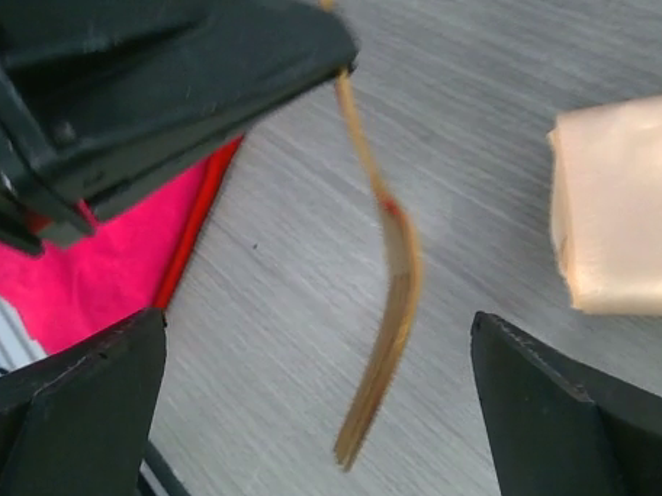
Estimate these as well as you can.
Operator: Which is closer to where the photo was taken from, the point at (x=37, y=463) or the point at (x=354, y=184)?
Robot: point at (x=37, y=463)
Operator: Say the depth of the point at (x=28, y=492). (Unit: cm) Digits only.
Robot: 8.1
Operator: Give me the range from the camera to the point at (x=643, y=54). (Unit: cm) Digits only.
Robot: 23.0
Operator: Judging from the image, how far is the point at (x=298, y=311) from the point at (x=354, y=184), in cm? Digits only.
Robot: 7.9
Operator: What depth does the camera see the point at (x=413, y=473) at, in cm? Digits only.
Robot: 28.1
